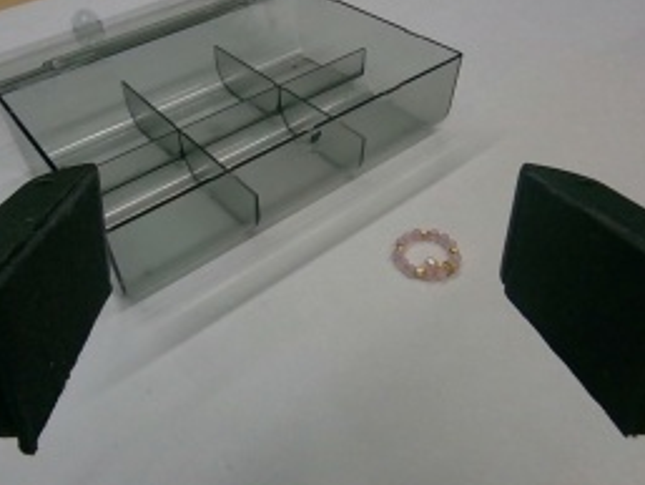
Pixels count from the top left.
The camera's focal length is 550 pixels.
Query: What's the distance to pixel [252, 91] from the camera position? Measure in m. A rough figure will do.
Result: about 0.29 m
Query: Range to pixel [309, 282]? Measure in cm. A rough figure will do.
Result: about 22 cm
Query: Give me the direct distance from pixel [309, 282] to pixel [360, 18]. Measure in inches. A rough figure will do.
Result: about 6 in
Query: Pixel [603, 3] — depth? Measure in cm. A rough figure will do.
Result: about 41 cm
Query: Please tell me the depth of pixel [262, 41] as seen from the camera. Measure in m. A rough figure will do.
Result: about 0.33 m
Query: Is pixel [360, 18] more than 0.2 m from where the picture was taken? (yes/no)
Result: yes
